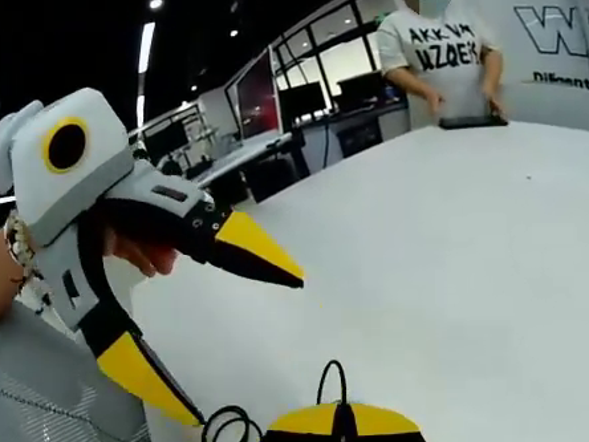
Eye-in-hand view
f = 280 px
> Report the depth value at the spot at pixel x=325, y=341. Report lengths in inches.
Maybe 8.3 inches.
> Report the depth value at the spot at pixel x=496, y=170. Report lengths in inches.
Maybe 15.1 inches.
> Report the depth value at the spot at pixel x=492, y=329. Report lengths in inches.
Maybe 6.1 inches.
> Report the depth value at the spot at pixel x=268, y=348. Report lengths in inches.
Maybe 9.0 inches.
> Report the depth value at the spot at pixel x=280, y=400. Report lengths in inches.
Maybe 6.9 inches.
> Report the depth value at the spot at pixel x=480, y=361. Report lengths in inches.
Maybe 5.4 inches.
> Distance between the spot at pixel x=268, y=348 and the spot at pixel x=492, y=329 please
Report lengths in inches.
7.3 inches or so.
> What's the distance from my viewpoint to the spot at pixel x=459, y=378? Report lengths in inches.
Somewhere near 5.3 inches.
